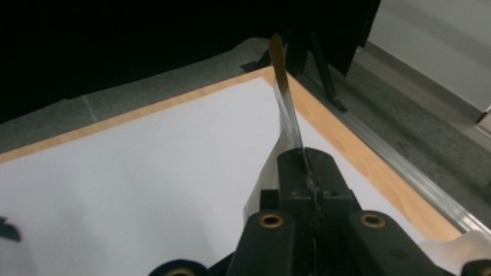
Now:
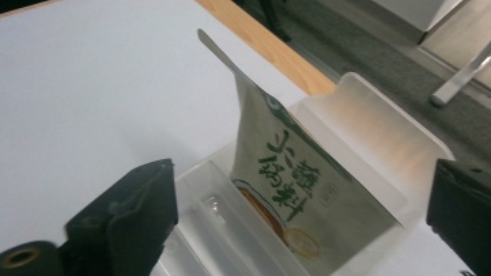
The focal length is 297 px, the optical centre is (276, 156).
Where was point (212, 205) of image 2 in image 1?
out of view
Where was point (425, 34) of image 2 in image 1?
[484, 114]
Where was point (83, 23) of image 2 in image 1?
[199, 128]
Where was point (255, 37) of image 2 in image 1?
[347, 146]
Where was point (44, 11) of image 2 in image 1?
[167, 114]
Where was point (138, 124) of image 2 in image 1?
hidden
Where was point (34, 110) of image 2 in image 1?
[157, 217]
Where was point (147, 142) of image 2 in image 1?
hidden
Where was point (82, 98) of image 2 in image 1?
[198, 207]
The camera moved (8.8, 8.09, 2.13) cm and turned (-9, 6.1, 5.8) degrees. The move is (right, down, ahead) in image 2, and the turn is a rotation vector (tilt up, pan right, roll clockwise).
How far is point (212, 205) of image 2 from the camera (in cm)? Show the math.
In image 1: out of view, so can't triangulate
Depth by eye ≈ 28.0 cm
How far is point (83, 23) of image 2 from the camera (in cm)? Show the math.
In image 1: (199, 128)
Lens distortion: small
Corrected for the turn = (199, 128) rotated by (9, -6.1, -5.8) degrees = (157, 88)
Parallax in x = 157 − 83 = 74 px
Pixels from centre = 157 − 276 = -119 px
Depth = (focal length × move right − pixels from centre × move ahead) / parallax = (297 × 8.8 − (-119) × 2.13) / 74 = (2613.6 − (-253.47)) / 74 = 2867.07 / 74 = 38.7 cm
